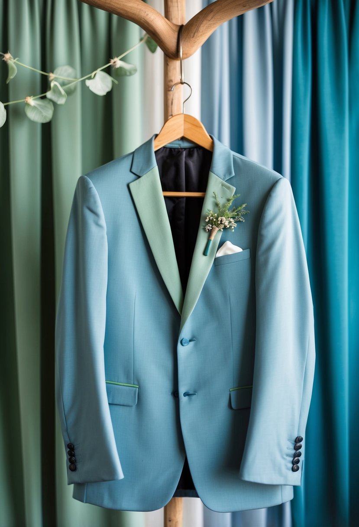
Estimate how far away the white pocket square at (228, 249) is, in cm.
130.9
